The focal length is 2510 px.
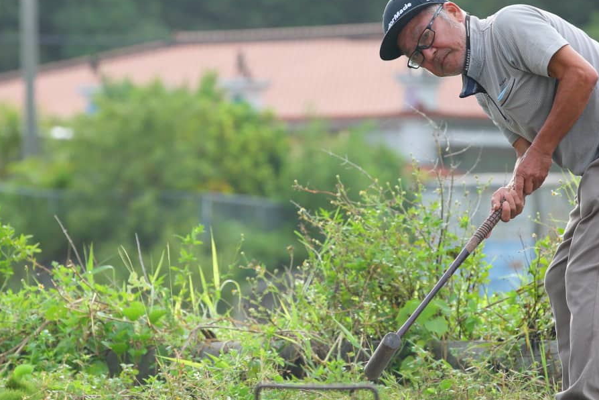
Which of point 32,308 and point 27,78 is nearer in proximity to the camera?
point 32,308

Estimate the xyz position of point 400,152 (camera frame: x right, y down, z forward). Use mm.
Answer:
(2529, -1201, 62904)

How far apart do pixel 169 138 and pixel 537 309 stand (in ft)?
147

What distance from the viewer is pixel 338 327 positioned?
11.7m

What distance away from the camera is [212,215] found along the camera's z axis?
4975 centimetres

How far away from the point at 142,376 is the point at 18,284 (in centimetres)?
256

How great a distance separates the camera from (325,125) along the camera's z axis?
6454cm

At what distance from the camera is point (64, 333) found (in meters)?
12.0

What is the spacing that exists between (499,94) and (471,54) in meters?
0.17

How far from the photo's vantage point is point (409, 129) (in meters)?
65.6

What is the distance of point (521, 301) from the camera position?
1164 cm

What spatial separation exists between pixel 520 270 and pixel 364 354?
3.08 feet

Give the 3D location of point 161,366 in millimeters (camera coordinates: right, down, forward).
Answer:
(-606, 729, 11031)

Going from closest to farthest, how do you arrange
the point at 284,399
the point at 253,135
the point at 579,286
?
1. the point at 579,286
2. the point at 284,399
3. the point at 253,135

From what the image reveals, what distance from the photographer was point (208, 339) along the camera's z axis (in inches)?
473

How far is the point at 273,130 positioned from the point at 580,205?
51577 millimetres

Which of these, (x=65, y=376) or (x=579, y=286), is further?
(x=65, y=376)

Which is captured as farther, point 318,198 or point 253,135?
point 253,135

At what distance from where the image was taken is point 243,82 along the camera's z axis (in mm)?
75788

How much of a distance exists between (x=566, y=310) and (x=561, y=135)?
0.94 metres

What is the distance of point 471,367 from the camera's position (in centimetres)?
1088

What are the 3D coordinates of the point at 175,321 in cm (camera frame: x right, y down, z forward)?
(-59, 58, 1193)

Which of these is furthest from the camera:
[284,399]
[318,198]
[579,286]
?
[318,198]
